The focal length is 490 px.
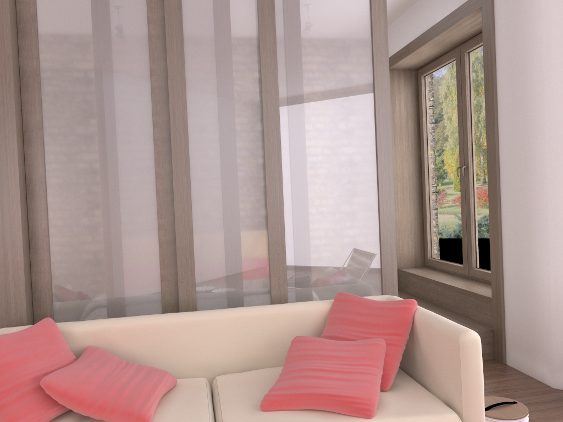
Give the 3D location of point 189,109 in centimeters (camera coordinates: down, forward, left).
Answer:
(-59, 284, 54)

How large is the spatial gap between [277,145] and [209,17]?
2.77 feet

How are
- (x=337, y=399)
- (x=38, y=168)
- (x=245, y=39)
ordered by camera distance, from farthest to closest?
1. (x=245, y=39)
2. (x=38, y=168)
3. (x=337, y=399)

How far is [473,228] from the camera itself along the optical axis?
15.3ft

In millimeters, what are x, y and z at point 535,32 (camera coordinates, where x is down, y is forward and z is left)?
(-1193, 3251, -1692)

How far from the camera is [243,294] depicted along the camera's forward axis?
115 inches

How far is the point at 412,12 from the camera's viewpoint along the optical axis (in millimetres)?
4960

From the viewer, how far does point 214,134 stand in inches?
113

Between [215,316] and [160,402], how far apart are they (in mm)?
529

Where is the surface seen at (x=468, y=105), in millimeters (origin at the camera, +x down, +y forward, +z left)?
(-1000, 4632, -1779)

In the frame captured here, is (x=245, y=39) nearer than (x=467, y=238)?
Yes

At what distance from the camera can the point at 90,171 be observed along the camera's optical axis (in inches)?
110

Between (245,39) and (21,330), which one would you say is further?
(245,39)

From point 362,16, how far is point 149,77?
1.33m

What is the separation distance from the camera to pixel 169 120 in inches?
112

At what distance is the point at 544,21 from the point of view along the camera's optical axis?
10.4ft

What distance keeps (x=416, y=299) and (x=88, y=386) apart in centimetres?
371

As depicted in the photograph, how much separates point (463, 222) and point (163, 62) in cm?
330

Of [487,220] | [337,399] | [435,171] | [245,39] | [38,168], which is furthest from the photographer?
[435,171]

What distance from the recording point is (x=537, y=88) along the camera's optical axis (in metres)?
3.26

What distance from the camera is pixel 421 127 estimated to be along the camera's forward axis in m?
5.55

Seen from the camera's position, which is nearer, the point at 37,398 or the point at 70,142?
the point at 37,398

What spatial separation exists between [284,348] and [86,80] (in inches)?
73.8
